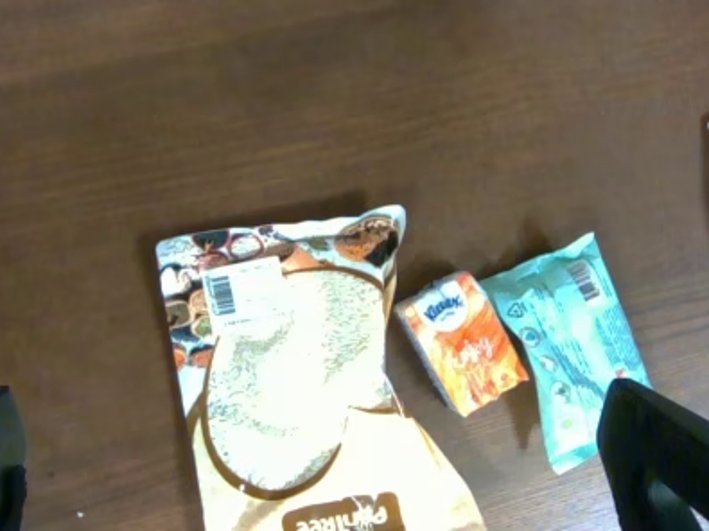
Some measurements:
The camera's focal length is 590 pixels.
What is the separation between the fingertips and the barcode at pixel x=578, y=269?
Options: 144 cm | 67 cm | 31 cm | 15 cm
31 cm
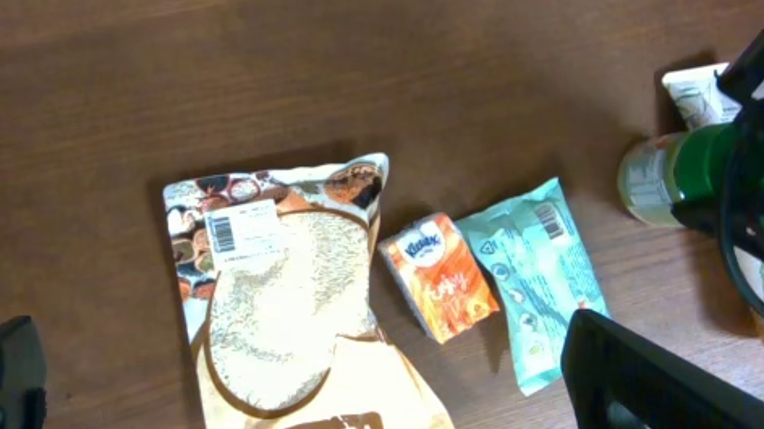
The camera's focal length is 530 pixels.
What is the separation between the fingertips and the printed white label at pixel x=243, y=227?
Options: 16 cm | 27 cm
27 cm
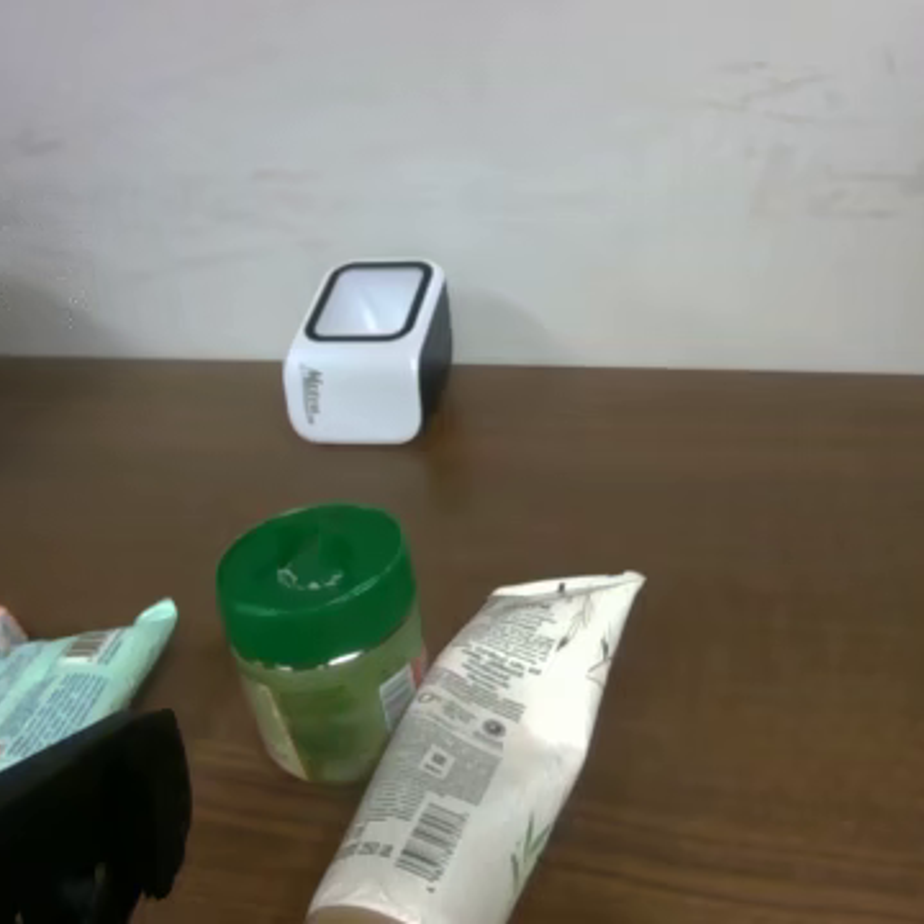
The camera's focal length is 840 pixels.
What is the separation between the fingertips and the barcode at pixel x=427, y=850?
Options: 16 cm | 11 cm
16 cm
